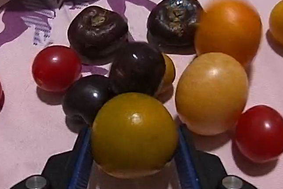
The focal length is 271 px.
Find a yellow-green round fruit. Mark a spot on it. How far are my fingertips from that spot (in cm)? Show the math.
Where the fingertips would meet: pixel (132, 136), depth ≈ 13.1 cm
Yellow-green round fruit: pixel (134, 135), depth ≈ 10.0 cm
Ahead = object depth - fingertip depth = 10.0 - 13.1 = -3.1 cm
Right of the fingertips ≈ 0.1 cm
Down from the fingertips ≈ -0.9 cm
Straight-line distance = sqrt(ahead^2 + right^2 + down^2) = sqrt((-3.1)^2 + 0.1^2 + (-0.9)^2) = 3.2 cm
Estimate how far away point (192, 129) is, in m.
0.13
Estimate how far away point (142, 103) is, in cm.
10.9
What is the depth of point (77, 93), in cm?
13.6
